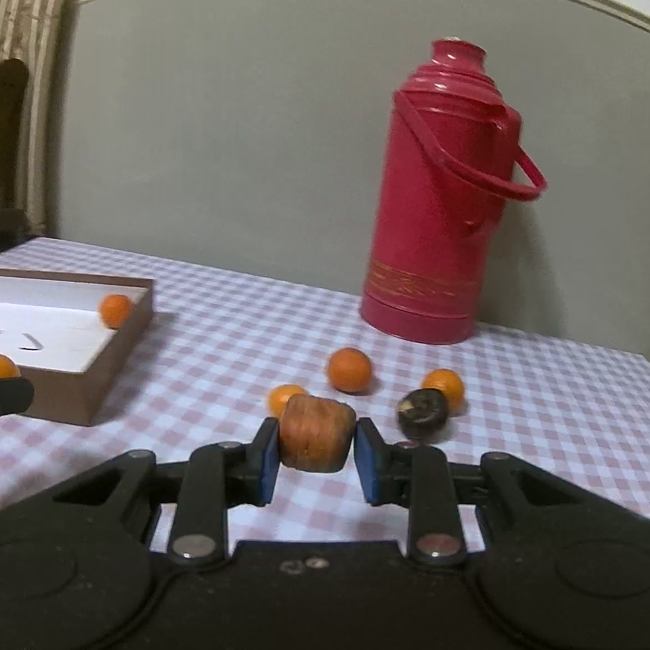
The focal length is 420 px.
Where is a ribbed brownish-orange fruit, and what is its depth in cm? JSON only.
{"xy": [316, 441], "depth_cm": 13.1}
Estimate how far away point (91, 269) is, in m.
0.578
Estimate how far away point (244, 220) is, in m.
0.658
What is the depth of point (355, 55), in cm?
52.1
